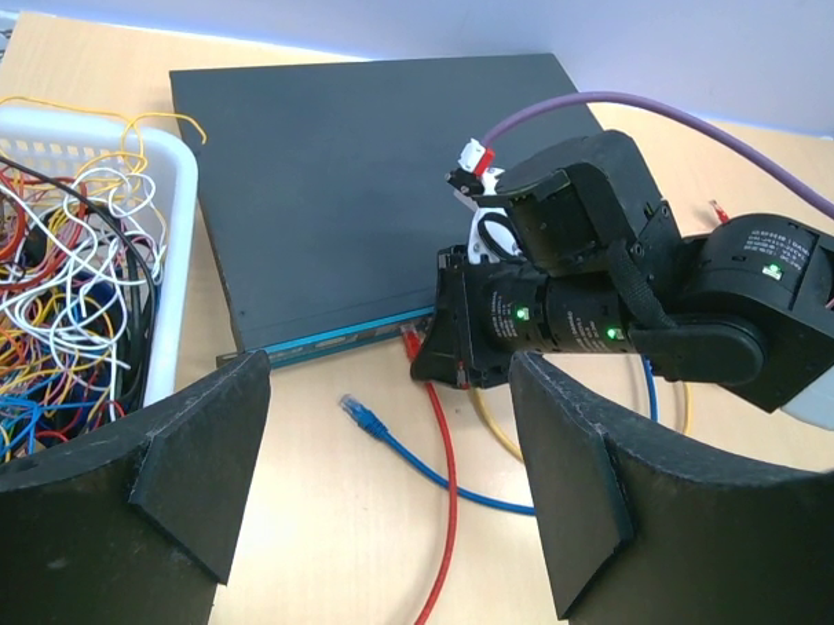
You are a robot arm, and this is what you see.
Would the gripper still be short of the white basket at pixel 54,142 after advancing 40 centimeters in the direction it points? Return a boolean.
False
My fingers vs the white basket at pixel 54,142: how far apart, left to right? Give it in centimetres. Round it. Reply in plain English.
Something like 23 centimeters left.
